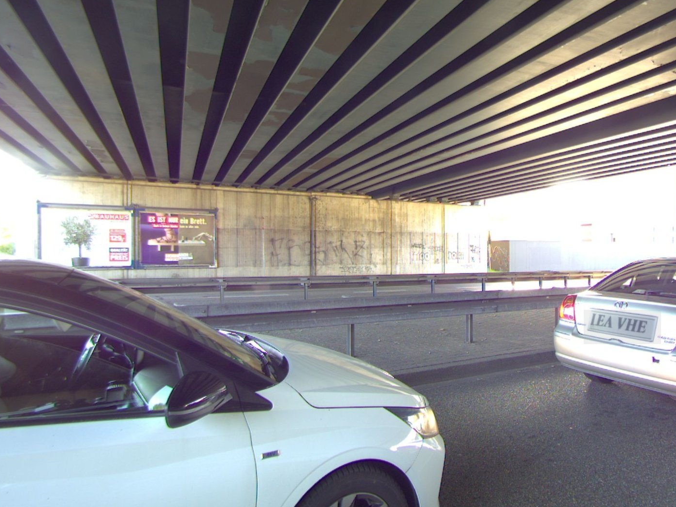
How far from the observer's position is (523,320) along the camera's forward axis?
8.70 metres

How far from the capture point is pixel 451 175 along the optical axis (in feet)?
79.5

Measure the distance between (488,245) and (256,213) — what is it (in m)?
20.3

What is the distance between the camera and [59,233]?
22143mm

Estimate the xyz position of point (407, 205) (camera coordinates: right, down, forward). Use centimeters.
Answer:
(455, -302, 3086)

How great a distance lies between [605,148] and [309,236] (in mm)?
15832

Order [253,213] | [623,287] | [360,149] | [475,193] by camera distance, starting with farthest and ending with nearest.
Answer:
[475,193]
[253,213]
[360,149]
[623,287]

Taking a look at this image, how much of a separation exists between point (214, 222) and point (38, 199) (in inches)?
300

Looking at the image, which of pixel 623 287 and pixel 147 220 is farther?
pixel 147 220

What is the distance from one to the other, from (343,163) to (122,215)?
35.8ft

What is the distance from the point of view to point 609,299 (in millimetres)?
4352

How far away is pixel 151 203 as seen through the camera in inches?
922

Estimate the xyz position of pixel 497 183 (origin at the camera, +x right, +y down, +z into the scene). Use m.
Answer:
(9.72, -4.08, 28.33)

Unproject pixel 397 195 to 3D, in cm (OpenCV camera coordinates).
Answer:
(441, -415, 3485)

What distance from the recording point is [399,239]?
30.6 m

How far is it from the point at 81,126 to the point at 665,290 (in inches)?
628

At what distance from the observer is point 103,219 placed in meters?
22.9

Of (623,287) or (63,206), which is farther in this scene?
(63,206)

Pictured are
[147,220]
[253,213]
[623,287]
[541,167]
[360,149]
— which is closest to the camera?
[623,287]

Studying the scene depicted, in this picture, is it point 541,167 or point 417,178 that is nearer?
point 541,167

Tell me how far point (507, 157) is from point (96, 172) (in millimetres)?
19072

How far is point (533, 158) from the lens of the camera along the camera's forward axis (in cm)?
1986

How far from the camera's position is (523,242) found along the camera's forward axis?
36.5 m
